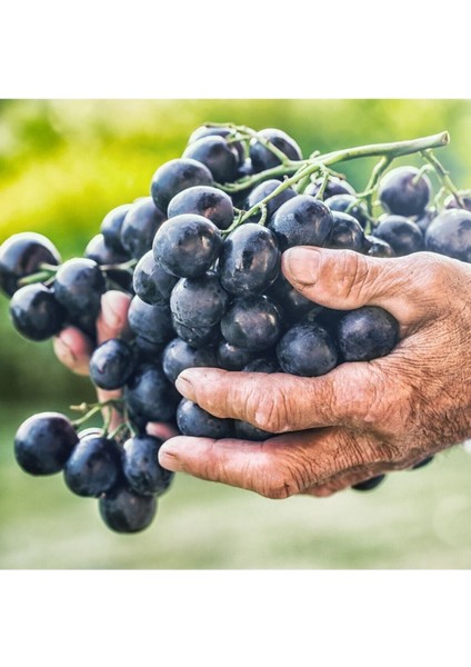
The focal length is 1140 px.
The dark purple grape at [187, 245] is roughly 2 cm across.
The grape stem at [331, 159] has a depth from the camera of 42 cm.
The dark purple grape at [187, 245] is at a depth of 38 cm.
